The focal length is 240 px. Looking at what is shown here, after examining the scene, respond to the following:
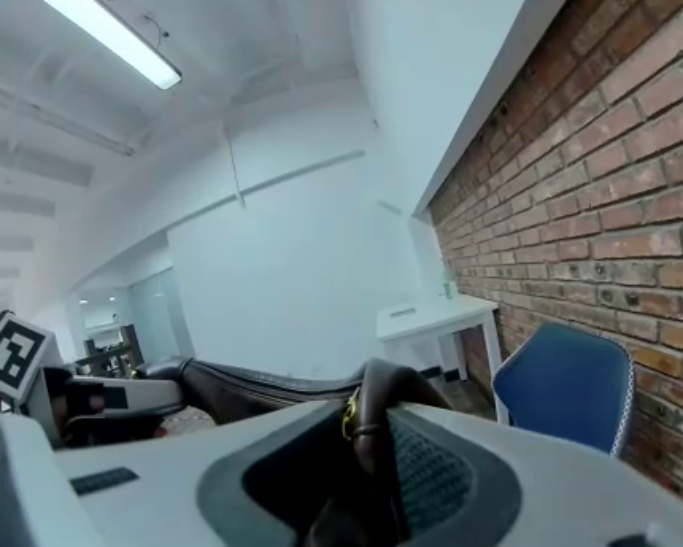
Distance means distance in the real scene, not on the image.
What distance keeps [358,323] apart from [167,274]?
7.540 ft

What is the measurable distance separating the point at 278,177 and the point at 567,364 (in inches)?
90.98

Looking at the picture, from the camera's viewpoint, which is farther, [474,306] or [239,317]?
[239,317]

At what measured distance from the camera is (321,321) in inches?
79.87

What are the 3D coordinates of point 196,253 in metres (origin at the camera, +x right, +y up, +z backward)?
(-1.476, 0.210, -2.258)

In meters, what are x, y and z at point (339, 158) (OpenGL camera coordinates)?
(-0.031, 1.028, -2.033)

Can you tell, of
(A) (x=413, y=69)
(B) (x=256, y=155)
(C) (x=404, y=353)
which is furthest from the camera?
(B) (x=256, y=155)

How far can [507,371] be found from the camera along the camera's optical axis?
54.2 cm

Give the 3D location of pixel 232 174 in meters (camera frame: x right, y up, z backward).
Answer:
(-1.076, 0.977, -2.192)

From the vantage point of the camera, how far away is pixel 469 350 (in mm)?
1561

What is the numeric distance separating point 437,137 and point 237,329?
218.5cm

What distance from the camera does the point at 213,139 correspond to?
2238 mm

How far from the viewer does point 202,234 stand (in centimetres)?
224.7

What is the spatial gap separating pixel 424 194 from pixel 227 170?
6.286ft

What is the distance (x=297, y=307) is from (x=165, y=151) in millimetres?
2438

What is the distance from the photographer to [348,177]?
2.020 metres

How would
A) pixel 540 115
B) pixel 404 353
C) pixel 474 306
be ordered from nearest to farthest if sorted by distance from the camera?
1. pixel 540 115
2. pixel 474 306
3. pixel 404 353

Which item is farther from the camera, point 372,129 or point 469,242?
point 372,129

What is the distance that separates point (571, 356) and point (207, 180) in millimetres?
2871

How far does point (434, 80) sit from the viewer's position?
674 mm

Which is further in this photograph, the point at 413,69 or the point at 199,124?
the point at 199,124

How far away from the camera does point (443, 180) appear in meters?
1.178

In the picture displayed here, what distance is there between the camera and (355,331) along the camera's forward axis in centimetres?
197.6
